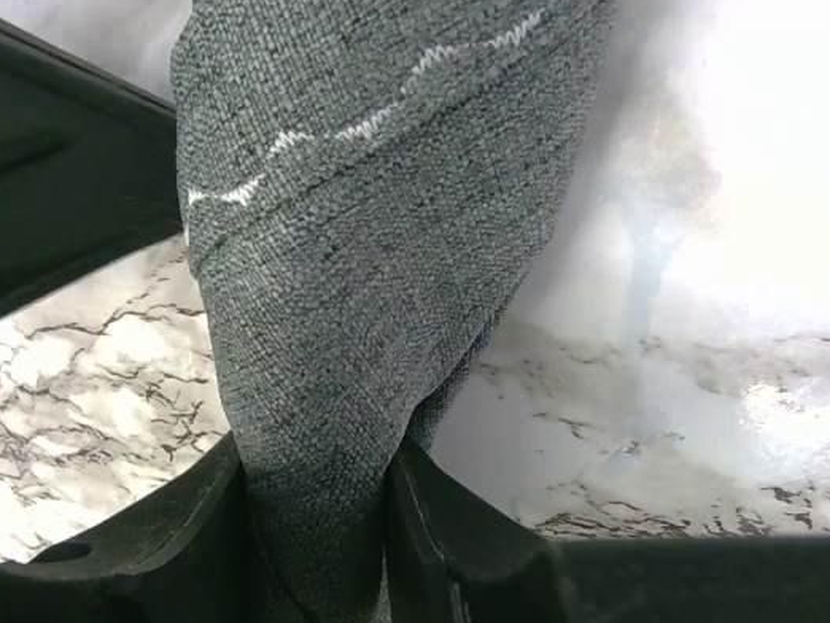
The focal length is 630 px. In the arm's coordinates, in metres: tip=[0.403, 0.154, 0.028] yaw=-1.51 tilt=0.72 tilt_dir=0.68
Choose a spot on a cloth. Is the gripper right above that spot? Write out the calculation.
Cloth: pixel (382, 118)
Going straight down, the gripper lands at: (344, 415)
Offset right in the image ≈ 0.032 m
Offset up in the image ≈ 0.068 m
Image right, in the arm's axes = (cos(yaw), sin(yaw)) = (cos(-1.51), sin(-1.51)) = (0.061, -0.998)
Image up, in the arm's axes = (-sin(yaw), cos(yaw)) = (0.998, 0.061)
Move = offset right × image right + offset up × image up = 0.032 × (0.061, -0.998) + 0.068 × (0.998, 0.061) = (0.070, -0.028) m
Goal = tip + move = (0.403, 0.154) + (0.070, -0.028) = (0.473, 0.126) m
Length of the move = √(0.070² + (-0.028)²) = 0.075 m
Lined up (within 0.02 m)? 0.075 ≥ 0.02, so no
